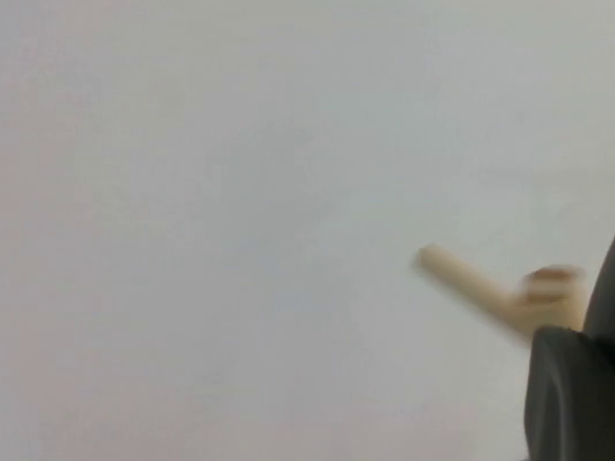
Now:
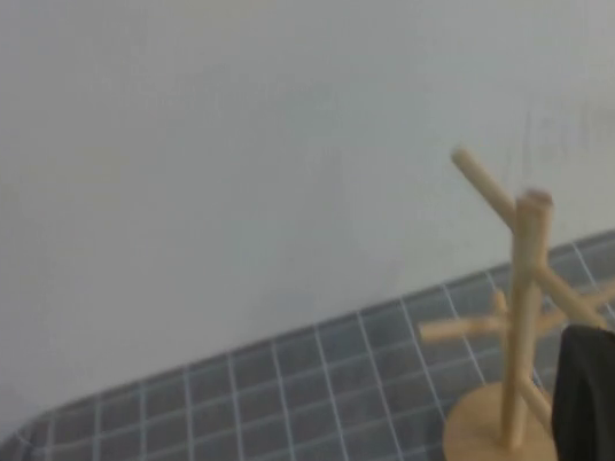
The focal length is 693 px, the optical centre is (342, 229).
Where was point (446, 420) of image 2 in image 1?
out of view
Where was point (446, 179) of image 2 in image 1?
[452, 307]
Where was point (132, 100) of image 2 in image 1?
[6, 313]
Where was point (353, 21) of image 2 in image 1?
[254, 137]
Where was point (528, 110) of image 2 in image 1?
[518, 192]
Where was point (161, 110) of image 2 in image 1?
[48, 317]
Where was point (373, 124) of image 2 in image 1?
[330, 261]
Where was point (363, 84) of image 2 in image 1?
[298, 213]
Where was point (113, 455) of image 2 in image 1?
out of view
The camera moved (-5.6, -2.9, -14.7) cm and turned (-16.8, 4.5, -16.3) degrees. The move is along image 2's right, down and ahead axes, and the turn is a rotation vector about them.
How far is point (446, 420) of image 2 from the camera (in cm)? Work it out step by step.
Match in image 1: out of view, so can't triangulate
Estimated depth ≈ 65.4 cm
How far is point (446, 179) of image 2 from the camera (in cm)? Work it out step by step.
Match in image 1: (452, 307)
Lens distortion: small
Without the rotation = (452, 307) rotated by (16.8, -4.5, 16.3) degrees = (400, 125)
Shift in y = 125 − 179 = -54 px
Pixels from centre = 125 − 229 = -104 px
Depth = (focal length × move down − pixels from centre × move ahead) ÷ shift = (693 × (-2.9) − (-104) × (-14.7)) ÷ (-54) = (-2009.7 − 1528.8) ÷ (-54) = -3538.5 ÷ (-54) = 65.5 cm
